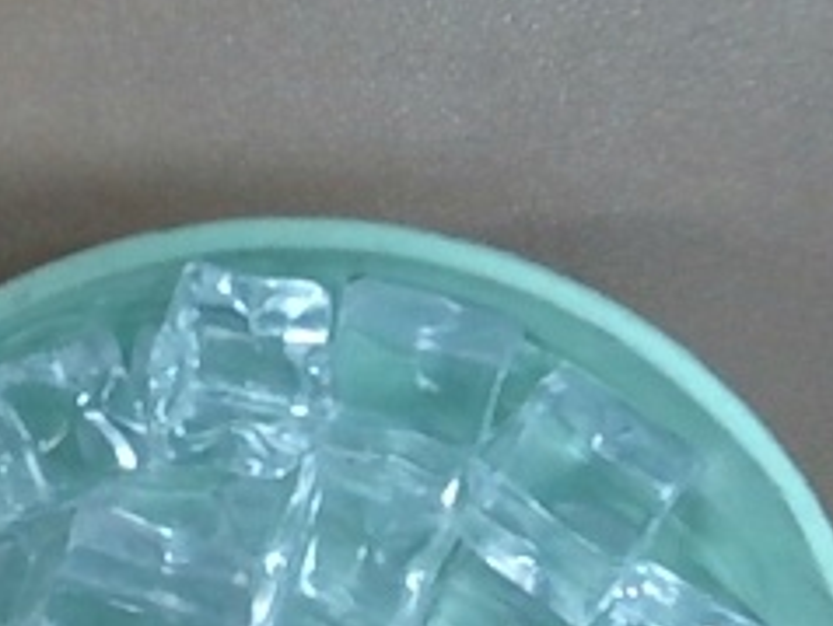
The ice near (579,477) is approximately 2cm in width.
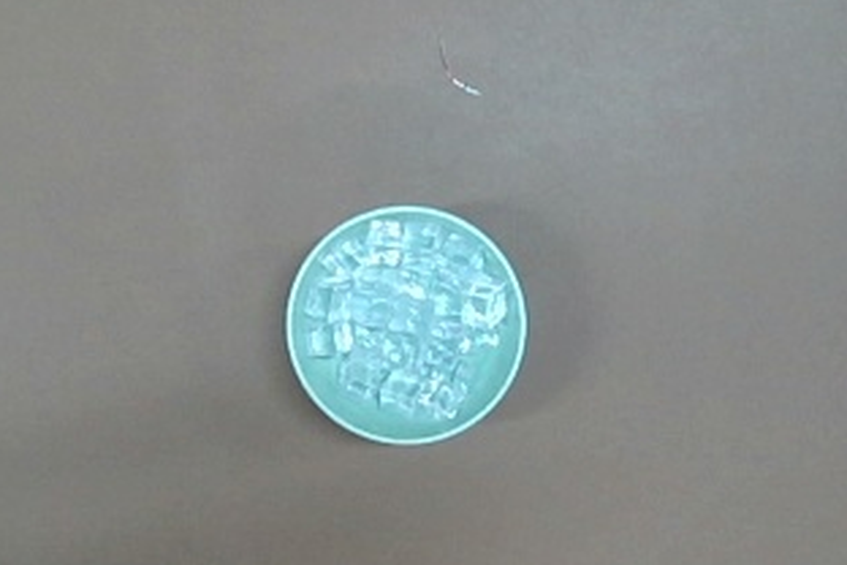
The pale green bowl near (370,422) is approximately 13cm in width.
